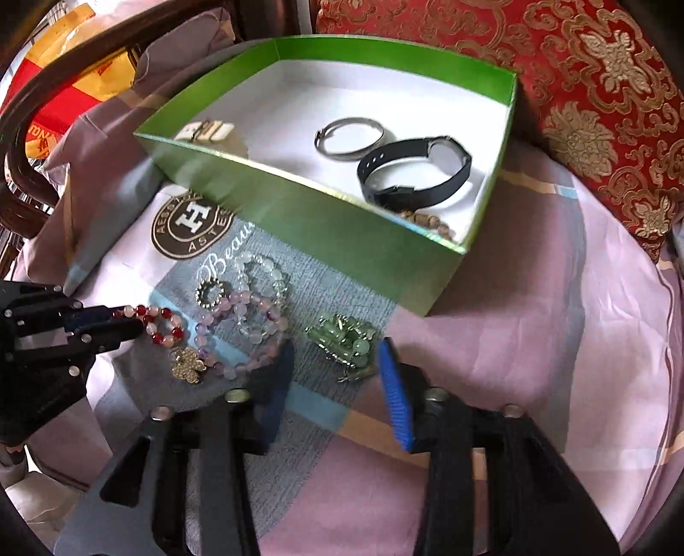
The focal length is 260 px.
is point [163, 167] closer than 0.3 meters to the camera
True or false?
Answer: true
Find the distance between point [381, 100] and the camera. Answer in metres. A rough figure will do. Answer in a sentence.
Answer: The distance between the camera and point [381, 100] comes out to 0.22 meters.
Kindly provide the distance between the black watch at [414, 175] and the green box at [342, 231]. Answer in metres. A rough figure will do. Answer in a sentence.
Answer: In the real scene, the black watch at [414, 175] and the green box at [342, 231] are separated by 0.10 meters, point to point.
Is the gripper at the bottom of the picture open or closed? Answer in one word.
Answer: Open
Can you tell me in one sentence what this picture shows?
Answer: A gripper reaches over a cloth-covered seat with beaded bracelets on it, next to a green box holding a metal bangle and a black wristband, while another black gripper is at the left.
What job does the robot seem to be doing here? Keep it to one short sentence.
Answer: It seems to be sorting jewellery into or out of a box.
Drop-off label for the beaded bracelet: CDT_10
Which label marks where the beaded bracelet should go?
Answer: CDT_10
